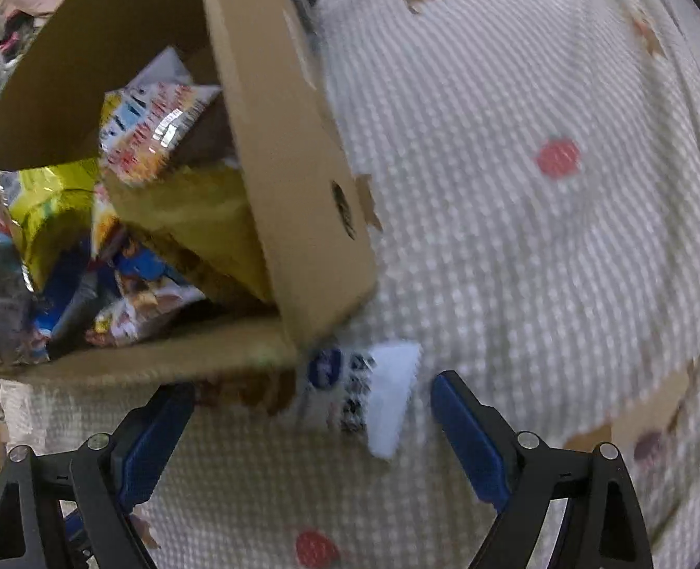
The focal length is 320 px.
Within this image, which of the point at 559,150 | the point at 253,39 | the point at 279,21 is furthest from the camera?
the point at 559,150

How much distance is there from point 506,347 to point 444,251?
0.149ft

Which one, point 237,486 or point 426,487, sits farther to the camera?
point 237,486

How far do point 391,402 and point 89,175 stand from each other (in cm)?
18.9

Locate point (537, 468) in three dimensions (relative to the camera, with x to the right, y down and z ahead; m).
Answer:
(0.048, 0.044, 0.060)

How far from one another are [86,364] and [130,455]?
5.5cm

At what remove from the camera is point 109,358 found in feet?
0.293

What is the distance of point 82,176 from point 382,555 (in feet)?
0.791

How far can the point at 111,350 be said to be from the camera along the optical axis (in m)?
0.104

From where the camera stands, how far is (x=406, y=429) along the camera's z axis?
114mm

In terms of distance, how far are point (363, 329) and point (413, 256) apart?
0.119 feet

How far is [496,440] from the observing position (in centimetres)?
7.2

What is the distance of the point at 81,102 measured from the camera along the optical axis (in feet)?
0.460

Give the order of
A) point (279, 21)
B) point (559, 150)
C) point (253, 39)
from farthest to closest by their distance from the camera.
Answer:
point (559, 150), point (279, 21), point (253, 39)

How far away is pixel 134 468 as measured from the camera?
2.21 inches

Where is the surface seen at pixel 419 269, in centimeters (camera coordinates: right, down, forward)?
(2.8, -0.6, 12.7)

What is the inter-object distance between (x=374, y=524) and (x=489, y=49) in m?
0.244

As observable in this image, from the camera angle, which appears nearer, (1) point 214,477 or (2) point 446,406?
(2) point 446,406

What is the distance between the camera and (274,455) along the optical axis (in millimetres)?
126

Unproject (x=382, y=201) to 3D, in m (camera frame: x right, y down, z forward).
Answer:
(0.015, -0.038, 0.144)

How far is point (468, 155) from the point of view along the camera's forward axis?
0.132 metres

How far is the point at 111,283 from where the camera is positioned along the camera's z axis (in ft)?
0.470

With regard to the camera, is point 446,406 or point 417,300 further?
point 417,300
